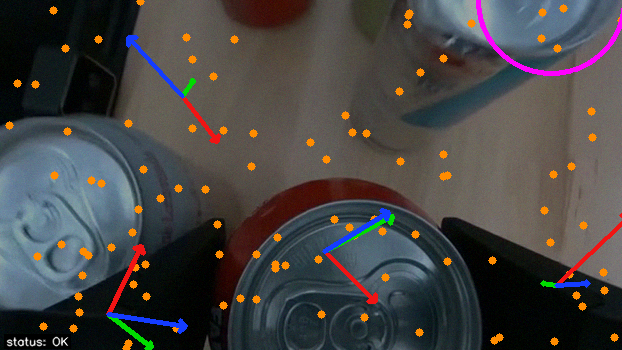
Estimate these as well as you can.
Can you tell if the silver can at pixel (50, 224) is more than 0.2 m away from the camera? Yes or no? No.
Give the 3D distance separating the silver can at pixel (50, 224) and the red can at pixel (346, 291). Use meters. Roughly 0.074 m.
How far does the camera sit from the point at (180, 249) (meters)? Roughly 0.083 m.
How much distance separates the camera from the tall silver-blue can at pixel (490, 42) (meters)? Roughly 0.094 m.
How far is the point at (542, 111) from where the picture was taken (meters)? Roughly 0.275 m.
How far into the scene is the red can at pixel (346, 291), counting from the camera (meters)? Roughly 0.078 m.
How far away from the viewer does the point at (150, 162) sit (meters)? Roughly 0.110 m.
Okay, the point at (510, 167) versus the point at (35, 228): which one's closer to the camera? The point at (35, 228).
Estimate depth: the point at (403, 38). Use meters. Roughly 0.113 m.
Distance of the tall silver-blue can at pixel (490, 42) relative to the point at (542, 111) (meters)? Roughly 0.221 m.
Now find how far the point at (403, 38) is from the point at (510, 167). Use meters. Roughly 0.197 m.
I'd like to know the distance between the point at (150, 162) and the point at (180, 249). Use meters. Roughly 0.038 m.
